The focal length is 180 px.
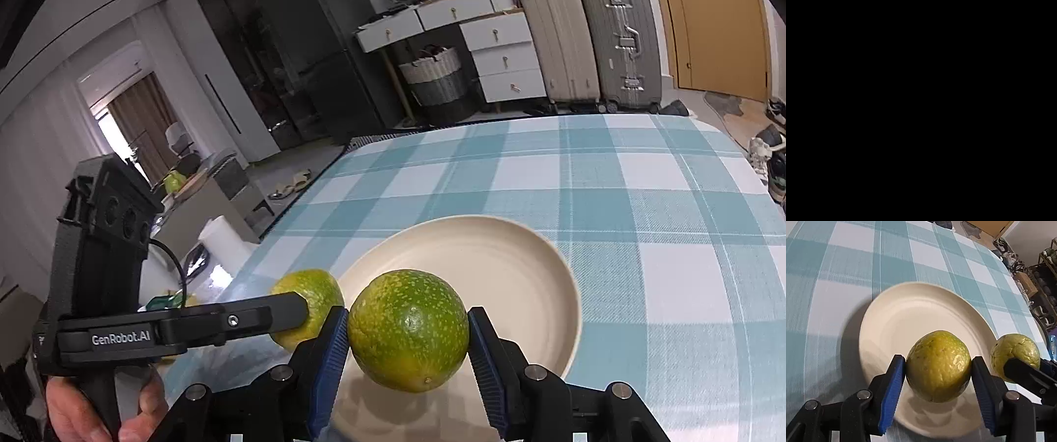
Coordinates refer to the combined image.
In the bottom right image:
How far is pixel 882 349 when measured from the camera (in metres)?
0.240

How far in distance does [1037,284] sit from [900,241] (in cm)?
207.6

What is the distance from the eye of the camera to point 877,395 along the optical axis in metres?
0.086

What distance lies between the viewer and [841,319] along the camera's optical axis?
237 millimetres

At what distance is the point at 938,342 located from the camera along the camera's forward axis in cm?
13.0

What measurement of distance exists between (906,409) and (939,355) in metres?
0.125

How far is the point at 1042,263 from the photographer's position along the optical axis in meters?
1.856

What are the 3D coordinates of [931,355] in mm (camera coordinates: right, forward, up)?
(7, 124, -16)

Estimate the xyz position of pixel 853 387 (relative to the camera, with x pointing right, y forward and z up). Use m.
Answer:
(-0.084, 0.204, -0.068)

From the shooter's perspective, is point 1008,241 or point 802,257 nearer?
point 802,257

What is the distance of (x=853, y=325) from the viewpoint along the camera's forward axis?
24.3 centimetres

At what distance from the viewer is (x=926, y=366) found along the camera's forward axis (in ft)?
0.400

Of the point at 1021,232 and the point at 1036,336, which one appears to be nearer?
the point at 1036,336

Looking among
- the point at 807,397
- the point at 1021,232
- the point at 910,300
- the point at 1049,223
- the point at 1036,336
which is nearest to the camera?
the point at 807,397

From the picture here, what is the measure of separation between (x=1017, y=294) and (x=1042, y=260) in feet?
6.662

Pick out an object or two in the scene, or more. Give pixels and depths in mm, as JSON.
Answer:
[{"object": "cream plate", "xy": [913, 310], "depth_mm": 297}, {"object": "blue-and-white checked cloth", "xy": [795, 260], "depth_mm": 234}, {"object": "green-yellow citrus fruit", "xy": [939, 366], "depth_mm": 121}]

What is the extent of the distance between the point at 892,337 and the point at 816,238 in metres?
0.246

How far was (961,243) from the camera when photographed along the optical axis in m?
0.546
